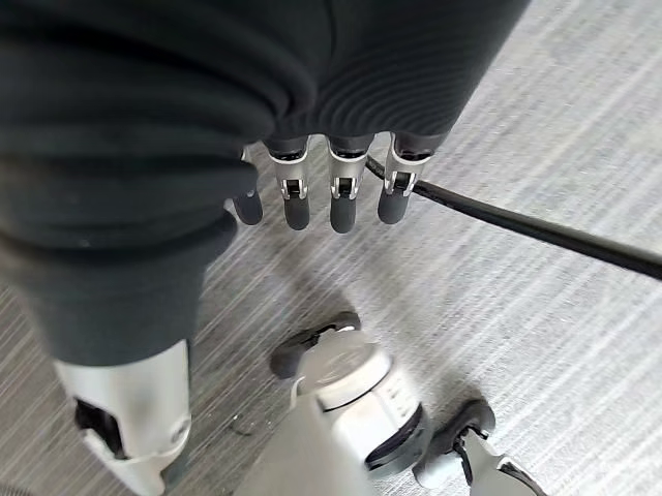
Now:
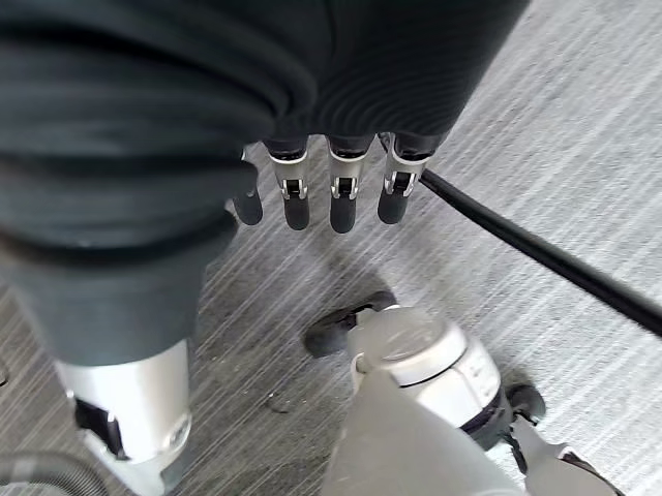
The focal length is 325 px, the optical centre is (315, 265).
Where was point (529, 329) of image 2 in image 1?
[482, 347]
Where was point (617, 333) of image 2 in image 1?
[561, 350]
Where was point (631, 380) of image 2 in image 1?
[575, 394]
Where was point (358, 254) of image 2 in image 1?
[324, 275]
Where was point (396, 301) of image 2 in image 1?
[359, 321]
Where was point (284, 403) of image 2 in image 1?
[249, 425]
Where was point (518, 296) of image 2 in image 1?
[472, 316]
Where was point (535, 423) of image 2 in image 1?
[485, 436]
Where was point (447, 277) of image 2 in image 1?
[408, 298]
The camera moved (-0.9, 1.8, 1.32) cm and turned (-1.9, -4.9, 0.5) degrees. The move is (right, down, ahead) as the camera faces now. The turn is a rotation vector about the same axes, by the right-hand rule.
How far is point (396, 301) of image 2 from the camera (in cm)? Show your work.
Same point in image 1: (359, 321)
Lens distortion: small
With the camera's turn undone = (359, 321) rotated by (1.9, 4.9, -0.5) degrees = (388, 310)
Disparity in y = 310 - 301 = 9 px, too small to triangulate
Depth ~ 55.5 cm
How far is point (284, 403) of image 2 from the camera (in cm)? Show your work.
Same point in image 1: (249, 425)
Lens distortion: small
With the camera's turn undone = (249, 425) rotated by (1.9, 4.9, -0.5) degrees = (280, 410)
Disparity in y = 410 - 403 = 7 px, too small to triangulate
Depth ~ 59.3 cm
